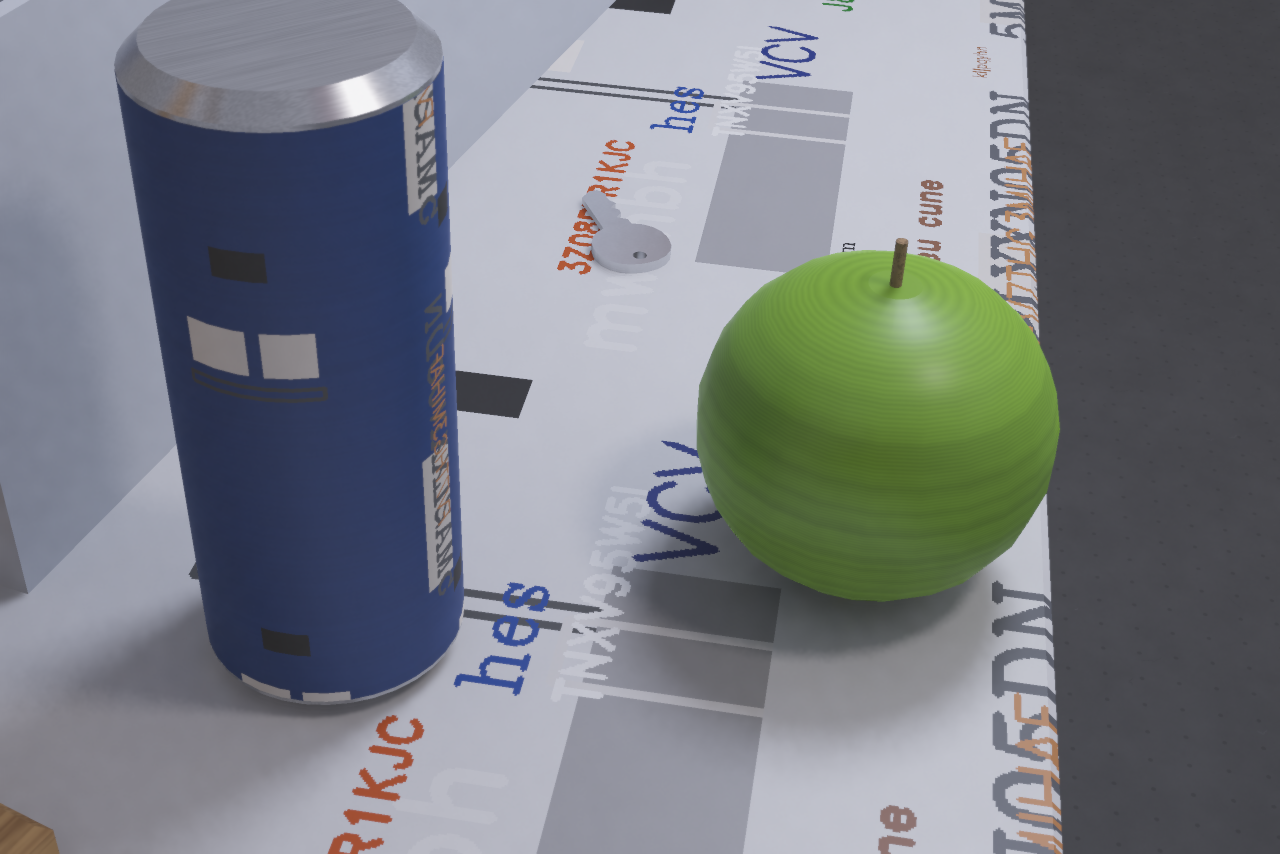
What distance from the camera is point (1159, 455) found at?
4.653 feet

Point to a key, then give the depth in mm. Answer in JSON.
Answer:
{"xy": [624, 239], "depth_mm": 480}

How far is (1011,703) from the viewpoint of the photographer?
34.4cm

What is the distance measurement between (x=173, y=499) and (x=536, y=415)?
8.9 centimetres

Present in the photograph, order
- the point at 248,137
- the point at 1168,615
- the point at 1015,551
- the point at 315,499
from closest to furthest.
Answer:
the point at 248,137 → the point at 315,499 → the point at 1015,551 → the point at 1168,615

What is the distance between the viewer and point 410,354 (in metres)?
0.293

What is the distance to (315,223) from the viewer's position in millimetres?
267

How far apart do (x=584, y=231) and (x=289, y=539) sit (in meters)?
0.205

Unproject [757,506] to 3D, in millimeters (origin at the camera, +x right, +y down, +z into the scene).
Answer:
(24, 16, 338)

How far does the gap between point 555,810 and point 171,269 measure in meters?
0.123

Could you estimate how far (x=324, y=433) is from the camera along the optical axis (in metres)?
0.291

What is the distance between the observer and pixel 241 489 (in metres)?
0.300

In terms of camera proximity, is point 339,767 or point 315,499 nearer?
point 315,499

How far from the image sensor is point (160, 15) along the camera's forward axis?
10.90 inches

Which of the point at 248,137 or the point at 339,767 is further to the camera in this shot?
the point at 339,767

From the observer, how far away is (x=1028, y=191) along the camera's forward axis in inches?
20.39

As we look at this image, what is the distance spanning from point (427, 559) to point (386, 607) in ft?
0.039

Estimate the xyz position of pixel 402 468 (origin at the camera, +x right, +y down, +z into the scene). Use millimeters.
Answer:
(-43, 8, 305)
